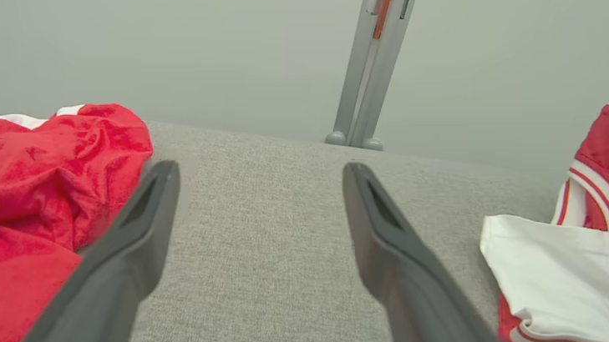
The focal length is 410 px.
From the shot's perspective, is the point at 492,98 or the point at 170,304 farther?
the point at 492,98

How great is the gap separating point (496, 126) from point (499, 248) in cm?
55.5

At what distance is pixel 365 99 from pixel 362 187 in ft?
2.248

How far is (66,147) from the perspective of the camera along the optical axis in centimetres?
29.1

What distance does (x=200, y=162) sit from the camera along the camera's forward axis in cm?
37.5

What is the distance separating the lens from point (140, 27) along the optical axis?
661 mm

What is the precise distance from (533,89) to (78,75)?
818mm

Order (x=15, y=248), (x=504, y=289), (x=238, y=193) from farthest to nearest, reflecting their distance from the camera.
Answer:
1. (x=238, y=193)
2. (x=504, y=289)
3. (x=15, y=248)

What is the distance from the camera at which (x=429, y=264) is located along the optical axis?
0.263ft

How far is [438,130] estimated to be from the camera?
31.56 inches

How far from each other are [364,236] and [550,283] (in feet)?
0.818

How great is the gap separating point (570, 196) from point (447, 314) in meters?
0.350

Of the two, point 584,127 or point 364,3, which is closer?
point 364,3

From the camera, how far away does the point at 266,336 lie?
23.4 cm

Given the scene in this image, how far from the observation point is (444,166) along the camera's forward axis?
47.8 cm

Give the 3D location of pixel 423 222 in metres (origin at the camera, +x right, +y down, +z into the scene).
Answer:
(0.096, 0.041, 0.352)

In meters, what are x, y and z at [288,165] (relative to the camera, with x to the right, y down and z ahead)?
(-0.016, -0.006, 0.400)

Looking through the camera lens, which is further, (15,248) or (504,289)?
(504,289)

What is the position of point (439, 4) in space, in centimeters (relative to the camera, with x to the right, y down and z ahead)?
(21.6, -27.0, 67.9)

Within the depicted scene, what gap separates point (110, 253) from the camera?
0.071 m

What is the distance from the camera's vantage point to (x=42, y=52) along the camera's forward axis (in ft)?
2.177

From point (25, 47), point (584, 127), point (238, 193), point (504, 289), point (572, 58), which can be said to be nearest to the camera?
point (504, 289)

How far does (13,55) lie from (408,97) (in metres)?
0.717
